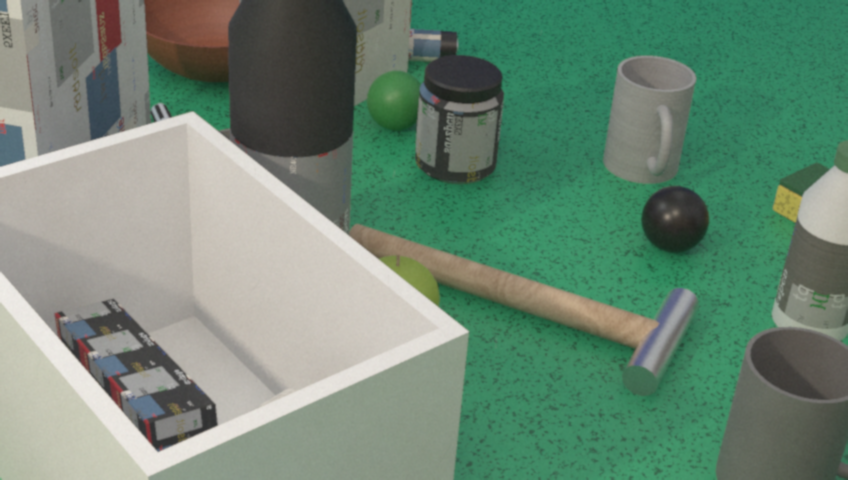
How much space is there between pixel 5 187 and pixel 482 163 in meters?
0.467

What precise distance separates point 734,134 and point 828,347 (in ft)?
1.549

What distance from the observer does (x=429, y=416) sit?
0.753 m

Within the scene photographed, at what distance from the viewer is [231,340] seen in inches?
38.00

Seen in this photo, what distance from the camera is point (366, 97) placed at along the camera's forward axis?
1.316 metres

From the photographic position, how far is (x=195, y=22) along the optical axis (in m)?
1.393

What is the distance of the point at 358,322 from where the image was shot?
0.809m

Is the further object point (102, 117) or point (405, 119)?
point (405, 119)

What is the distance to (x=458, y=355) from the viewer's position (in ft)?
2.435

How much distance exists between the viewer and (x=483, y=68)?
3.851 ft

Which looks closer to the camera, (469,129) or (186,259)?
(186,259)

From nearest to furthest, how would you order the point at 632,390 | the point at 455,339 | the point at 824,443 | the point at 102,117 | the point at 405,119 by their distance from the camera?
1. the point at 455,339
2. the point at 824,443
3. the point at 632,390
4. the point at 102,117
5. the point at 405,119

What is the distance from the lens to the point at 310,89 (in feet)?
2.904

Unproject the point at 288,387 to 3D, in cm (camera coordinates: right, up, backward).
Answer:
(-9.4, -10.2, -91.4)

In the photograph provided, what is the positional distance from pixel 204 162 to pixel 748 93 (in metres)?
0.690

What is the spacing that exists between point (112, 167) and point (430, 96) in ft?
1.158

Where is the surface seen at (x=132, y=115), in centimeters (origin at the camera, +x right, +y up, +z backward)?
(-24.6, 10.5, -111.7)
